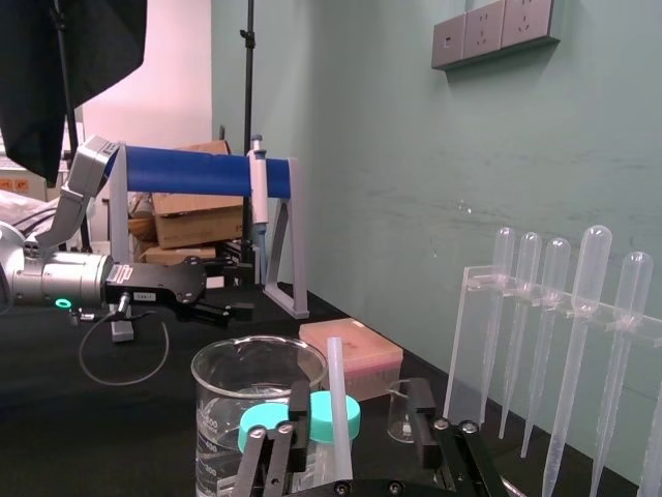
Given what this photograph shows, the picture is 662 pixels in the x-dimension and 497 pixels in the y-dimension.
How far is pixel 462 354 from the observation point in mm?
320

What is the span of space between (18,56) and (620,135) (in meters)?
1.30

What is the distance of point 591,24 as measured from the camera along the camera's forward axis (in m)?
0.61

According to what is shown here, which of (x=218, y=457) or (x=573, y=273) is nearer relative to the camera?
(x=218, y=457)

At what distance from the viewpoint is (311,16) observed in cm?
133.4

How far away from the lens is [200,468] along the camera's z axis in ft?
0.89

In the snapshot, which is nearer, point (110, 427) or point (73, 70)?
point (110, 427)

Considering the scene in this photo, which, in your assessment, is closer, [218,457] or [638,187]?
[218,457]

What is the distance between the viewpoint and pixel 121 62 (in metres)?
1.14

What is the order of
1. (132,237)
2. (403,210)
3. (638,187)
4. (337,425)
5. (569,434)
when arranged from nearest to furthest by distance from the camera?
(337,425) → (638,187) → (569,434) → (403,210) → (132,237)

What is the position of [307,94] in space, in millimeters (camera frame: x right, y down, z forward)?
(-94, -548, 1389)

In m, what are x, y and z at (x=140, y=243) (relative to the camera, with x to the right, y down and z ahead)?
(-0.980, -0.057, 2.038)

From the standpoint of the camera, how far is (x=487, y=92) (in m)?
0.77

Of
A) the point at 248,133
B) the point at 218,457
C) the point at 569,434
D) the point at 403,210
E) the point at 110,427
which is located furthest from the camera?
the point at 248,133

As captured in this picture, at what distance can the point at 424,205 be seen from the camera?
93.7cm

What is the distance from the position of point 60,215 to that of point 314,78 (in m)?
1.14

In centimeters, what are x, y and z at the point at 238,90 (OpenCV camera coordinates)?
(-49.0, -83.3, 205.4)

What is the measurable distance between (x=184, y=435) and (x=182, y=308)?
11.9 cm

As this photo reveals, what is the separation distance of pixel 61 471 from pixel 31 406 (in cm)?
12.2

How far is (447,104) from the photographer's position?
0.86 meters

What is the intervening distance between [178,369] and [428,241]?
0.62m

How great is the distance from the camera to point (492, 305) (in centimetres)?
31.1

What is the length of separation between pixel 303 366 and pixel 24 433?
0.899 feet
